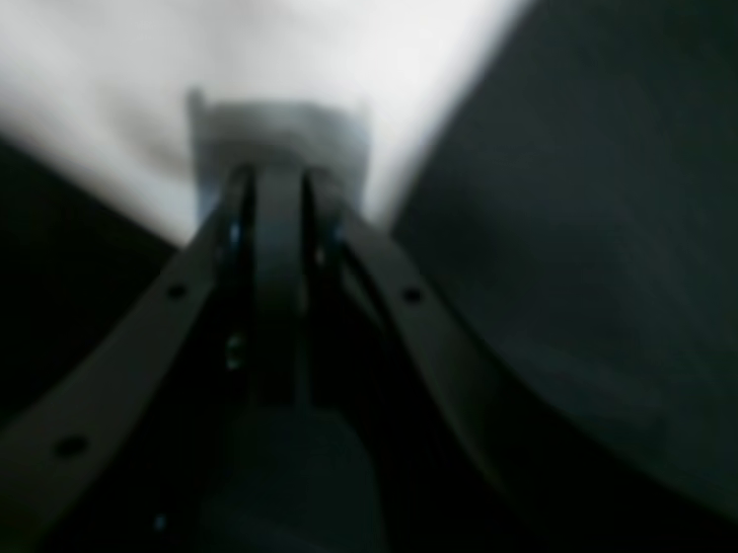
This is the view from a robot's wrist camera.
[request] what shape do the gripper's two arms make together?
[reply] an upside-down v
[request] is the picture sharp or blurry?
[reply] pretty blurry and dim
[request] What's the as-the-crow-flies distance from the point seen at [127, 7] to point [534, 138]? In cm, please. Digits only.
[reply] 9.3
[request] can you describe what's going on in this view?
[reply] a dark gripper reaches in from the bottom, with its two arms coming together near the middle. just past its tips there's something pale and whitish, with a grayish patch near the gripper. the rest of the background is dark and out of focus.
